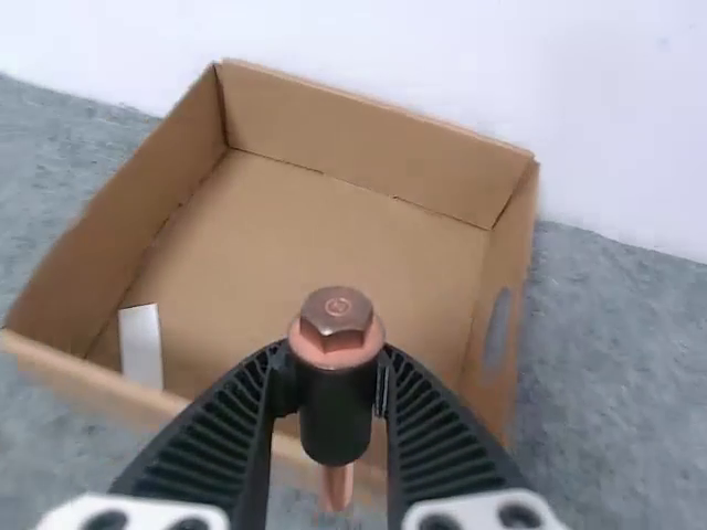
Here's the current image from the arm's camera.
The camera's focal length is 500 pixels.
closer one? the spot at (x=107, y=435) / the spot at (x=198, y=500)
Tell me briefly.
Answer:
The closer one is the spot at (x=198, y=500).
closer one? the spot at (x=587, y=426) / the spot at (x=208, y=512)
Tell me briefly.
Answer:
The closer one is the spot at (x=208, y=512).
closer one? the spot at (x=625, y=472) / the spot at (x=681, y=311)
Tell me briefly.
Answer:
The closer one is the spot at (x=625, y=472).
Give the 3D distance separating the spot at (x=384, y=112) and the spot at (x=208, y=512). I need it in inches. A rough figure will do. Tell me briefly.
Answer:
Roughly 9 inches in a straight line.
